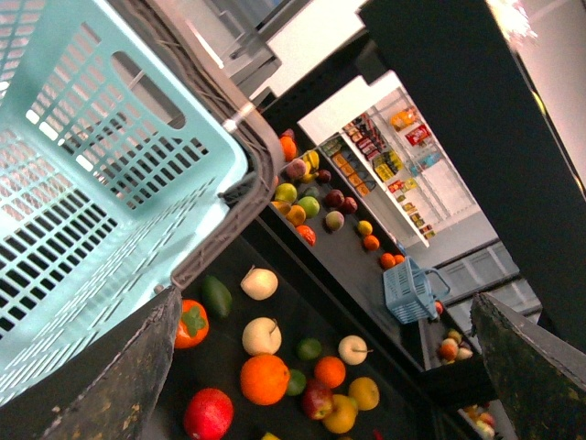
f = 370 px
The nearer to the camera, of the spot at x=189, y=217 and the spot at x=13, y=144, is the spot at x=189, y=217.
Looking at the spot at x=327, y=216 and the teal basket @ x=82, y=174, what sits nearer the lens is the teal basket @ x=82, y=174.
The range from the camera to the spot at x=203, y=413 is 55.0cm.
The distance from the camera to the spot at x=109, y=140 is 43.5cm.
